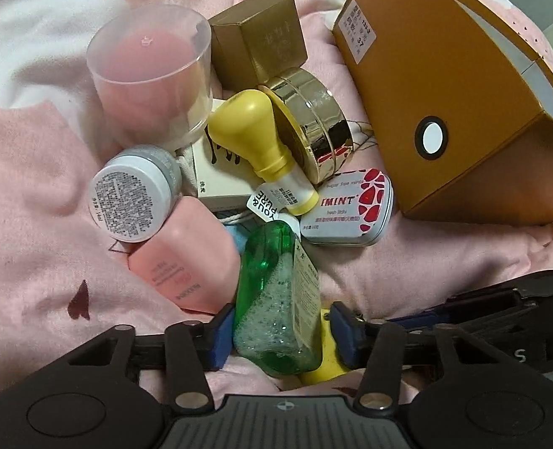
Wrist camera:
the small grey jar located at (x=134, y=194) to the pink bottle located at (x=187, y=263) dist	4 cm.
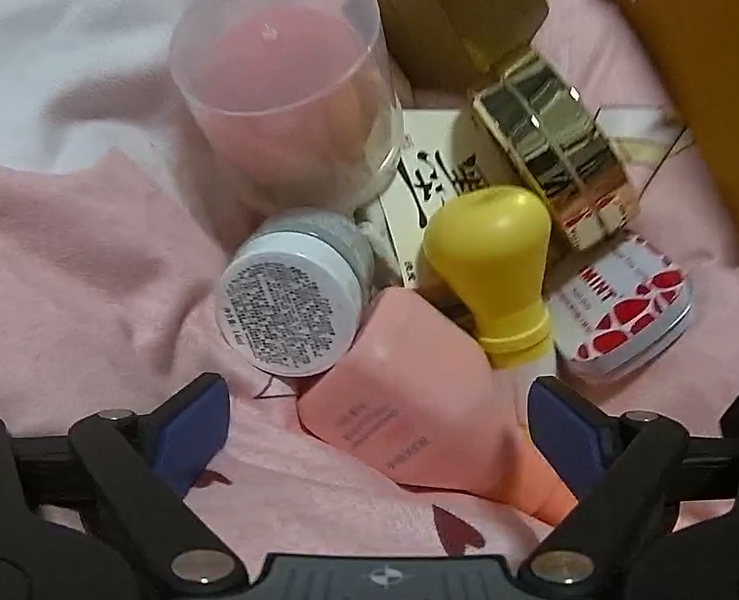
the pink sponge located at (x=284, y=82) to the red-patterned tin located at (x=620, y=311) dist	12 cm.
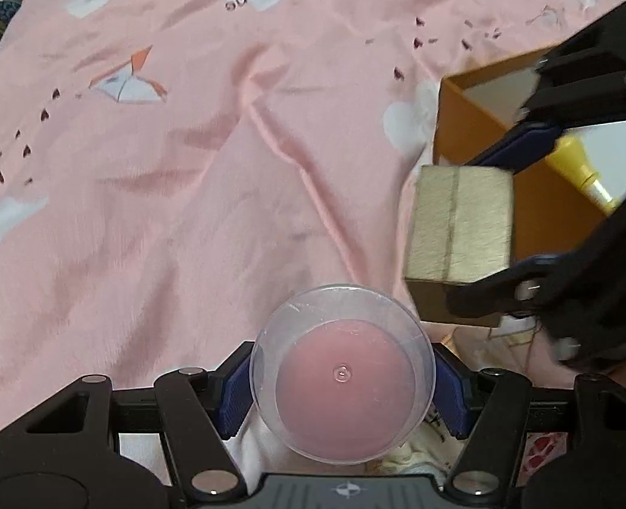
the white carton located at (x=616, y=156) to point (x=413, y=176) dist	24 cm.
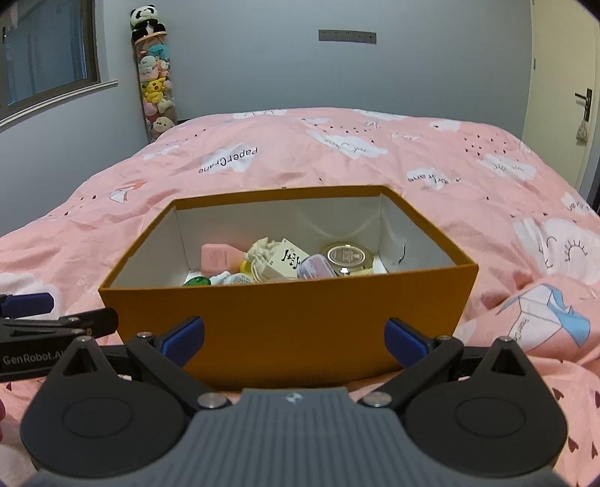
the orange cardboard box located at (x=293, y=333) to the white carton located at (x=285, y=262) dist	15 cm.
